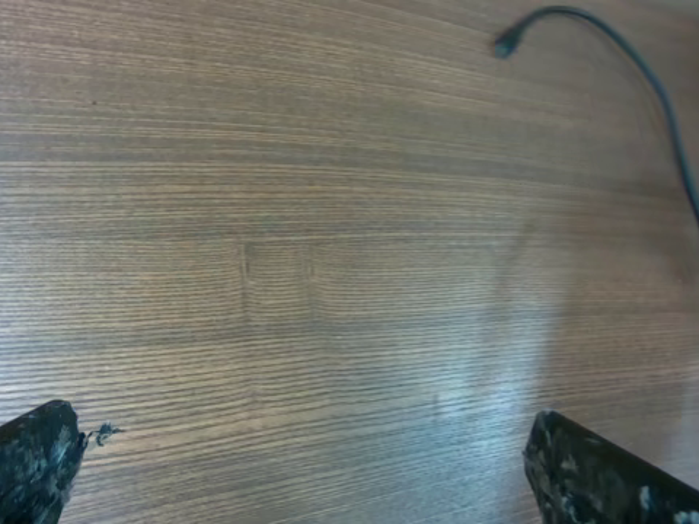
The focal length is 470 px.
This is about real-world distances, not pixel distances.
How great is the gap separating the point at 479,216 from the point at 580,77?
20.6cm

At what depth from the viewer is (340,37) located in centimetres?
32.2

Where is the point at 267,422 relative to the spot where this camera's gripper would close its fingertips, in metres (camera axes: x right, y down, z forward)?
(-0.030, 0.043, 0.128)

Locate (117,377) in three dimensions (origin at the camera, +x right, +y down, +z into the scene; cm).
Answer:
(-10.3, 5.1, 19.9)

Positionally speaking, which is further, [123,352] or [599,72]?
[599,72]

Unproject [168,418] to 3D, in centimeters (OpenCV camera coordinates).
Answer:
(-8.1, 7.0, 20.3)

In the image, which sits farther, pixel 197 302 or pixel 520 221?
pixel 520 221

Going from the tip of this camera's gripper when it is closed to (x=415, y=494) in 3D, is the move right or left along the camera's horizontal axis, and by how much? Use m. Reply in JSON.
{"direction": "right", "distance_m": 0.043}

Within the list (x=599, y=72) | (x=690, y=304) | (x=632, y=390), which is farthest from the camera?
(x=599, y=72)

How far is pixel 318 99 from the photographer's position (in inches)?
11.70

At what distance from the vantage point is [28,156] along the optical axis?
21.0 centimetres

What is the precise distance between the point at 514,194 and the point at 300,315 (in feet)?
0.629

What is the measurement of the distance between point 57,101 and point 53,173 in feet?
0.135

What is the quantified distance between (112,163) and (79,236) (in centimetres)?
4.2

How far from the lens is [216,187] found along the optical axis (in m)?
0.248

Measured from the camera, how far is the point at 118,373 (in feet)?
0.657

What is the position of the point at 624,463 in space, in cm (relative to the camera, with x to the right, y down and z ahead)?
(4.1, 3.0, 7.4)

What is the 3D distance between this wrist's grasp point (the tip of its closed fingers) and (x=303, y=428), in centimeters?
14.3

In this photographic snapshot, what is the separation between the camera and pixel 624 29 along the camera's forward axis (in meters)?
0.494

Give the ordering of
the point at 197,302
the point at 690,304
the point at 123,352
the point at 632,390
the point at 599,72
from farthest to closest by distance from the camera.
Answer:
the point at 599,72, the point at 690,304, the point at 632,390, the point at 197,302, the point at 123,352

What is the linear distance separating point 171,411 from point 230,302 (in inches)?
2.29

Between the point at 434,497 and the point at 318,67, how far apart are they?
10.36 inches

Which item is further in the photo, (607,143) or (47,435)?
(607,143)

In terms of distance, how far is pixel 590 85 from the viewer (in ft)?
1.432

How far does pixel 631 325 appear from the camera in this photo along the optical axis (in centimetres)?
35.9

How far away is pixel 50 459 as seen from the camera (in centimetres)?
8.0

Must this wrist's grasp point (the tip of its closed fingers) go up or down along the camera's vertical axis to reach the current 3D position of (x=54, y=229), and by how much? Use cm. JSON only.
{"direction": "up", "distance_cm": 4.9}
